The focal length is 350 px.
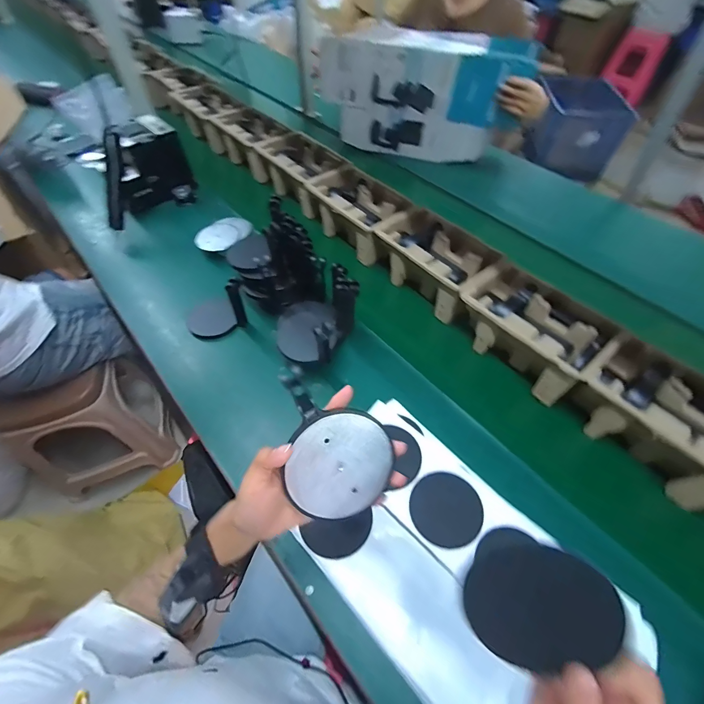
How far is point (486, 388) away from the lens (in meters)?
0.657

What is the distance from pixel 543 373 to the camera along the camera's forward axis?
0.580 metres

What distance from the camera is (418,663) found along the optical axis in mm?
388

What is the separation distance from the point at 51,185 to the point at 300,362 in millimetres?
1096

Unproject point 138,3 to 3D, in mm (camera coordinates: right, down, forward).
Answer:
(-1141, -1860, 1854)

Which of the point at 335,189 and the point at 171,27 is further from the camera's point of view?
the point at 171,27

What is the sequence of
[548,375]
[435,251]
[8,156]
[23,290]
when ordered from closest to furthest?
[548,375], [435,251], [23,290], [8,156]

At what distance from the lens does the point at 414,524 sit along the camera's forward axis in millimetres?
442

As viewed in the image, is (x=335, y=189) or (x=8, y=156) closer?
(x=335, y=189)

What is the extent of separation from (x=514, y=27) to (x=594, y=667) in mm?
1646

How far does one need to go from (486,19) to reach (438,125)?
0.528m

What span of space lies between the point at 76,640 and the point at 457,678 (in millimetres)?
360

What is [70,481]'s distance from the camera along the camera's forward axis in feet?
3.618

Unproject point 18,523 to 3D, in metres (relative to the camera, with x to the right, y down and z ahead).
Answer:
(-0.640, 0.329, 0.667)

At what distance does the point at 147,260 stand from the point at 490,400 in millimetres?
835

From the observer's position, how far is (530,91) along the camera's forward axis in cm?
88.3

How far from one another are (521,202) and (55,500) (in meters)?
1.923

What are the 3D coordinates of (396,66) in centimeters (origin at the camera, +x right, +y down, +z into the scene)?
(11.9, -76.2, 92.8)

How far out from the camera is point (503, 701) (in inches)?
13.47

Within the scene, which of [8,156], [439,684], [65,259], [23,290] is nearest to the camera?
[439,684]

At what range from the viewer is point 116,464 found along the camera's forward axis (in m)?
1.138

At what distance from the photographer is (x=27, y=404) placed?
84.2cm

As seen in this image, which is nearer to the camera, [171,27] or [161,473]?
[161,473]
